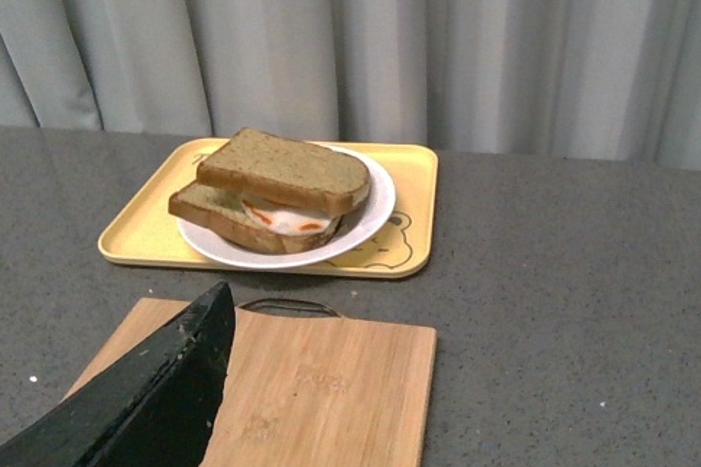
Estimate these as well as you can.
Does the end effector need a leftward or rightward shift to align with the plate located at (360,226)? Answer: left
What forward advance puts the fingertips level with the plate? Give it in cm. No need to be exact. Answer: around 36 centimetres
